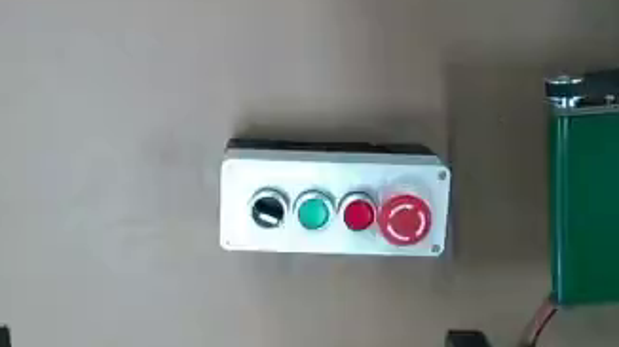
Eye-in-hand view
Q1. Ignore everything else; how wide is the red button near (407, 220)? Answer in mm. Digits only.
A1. 36

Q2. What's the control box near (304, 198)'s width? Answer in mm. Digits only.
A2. 82

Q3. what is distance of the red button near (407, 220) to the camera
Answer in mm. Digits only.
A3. 531

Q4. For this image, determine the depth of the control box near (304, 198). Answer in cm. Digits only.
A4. 54.1

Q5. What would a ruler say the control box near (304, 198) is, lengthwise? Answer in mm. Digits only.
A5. 170

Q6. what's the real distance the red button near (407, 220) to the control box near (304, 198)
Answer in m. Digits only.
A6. 0.076

